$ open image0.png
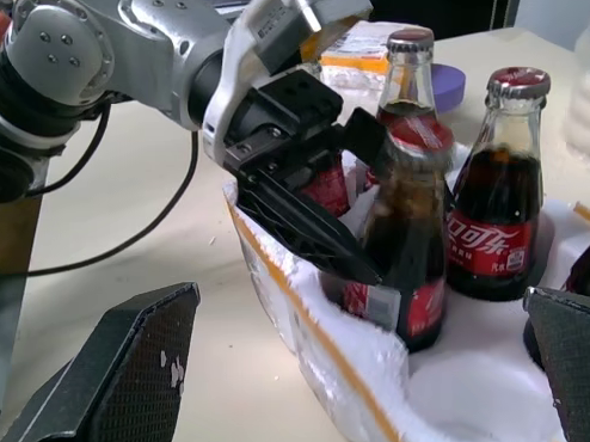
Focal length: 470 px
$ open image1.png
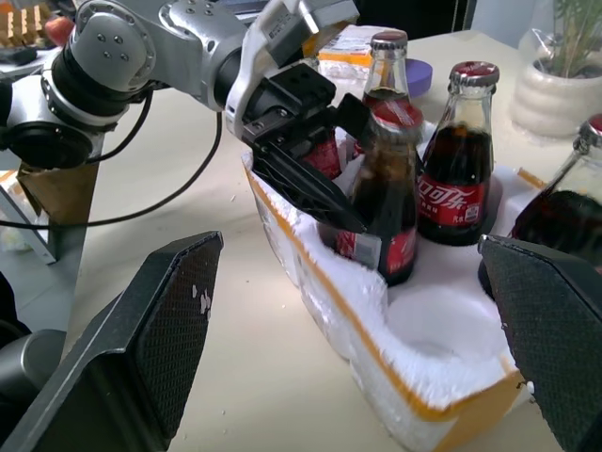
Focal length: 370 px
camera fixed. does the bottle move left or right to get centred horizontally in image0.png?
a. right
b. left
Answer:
b.
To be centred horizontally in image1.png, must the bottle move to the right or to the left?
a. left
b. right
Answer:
a.
